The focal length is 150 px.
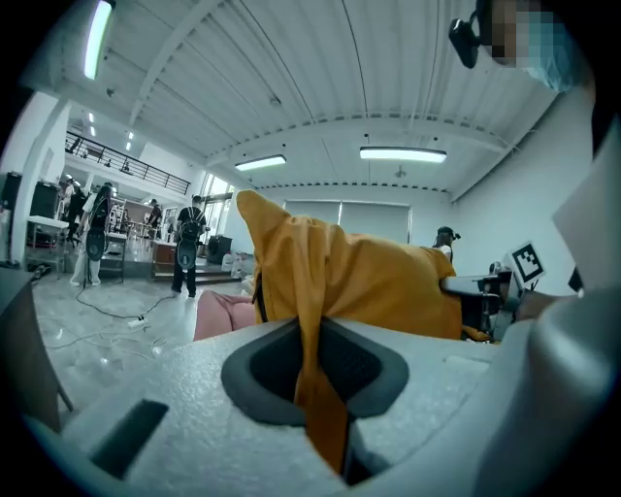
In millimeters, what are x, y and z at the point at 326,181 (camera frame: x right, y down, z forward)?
(426, -1595, 3534)

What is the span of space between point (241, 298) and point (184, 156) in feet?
12.138

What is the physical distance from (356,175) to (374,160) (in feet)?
2.128

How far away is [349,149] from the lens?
7.281 ft

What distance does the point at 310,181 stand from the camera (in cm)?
369.3

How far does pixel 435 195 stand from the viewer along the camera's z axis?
281.0 centimetres

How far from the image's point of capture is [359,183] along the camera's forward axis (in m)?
3.376

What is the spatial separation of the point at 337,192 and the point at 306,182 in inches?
34.94

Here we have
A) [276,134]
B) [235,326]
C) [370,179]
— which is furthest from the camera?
[370,179]

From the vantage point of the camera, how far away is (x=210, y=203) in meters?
5.421

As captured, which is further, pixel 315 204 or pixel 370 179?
pixel 315 204

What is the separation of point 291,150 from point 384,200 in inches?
95.45

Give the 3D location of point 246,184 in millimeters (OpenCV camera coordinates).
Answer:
(-1970, -1850, 4211)

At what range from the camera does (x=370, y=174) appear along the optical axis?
9.387 feet

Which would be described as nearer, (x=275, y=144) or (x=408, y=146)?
(x=408, y=146)

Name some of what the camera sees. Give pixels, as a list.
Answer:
- orange pillow (374,276)

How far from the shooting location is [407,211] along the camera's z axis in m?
3.160

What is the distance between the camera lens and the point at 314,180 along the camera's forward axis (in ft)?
11.798
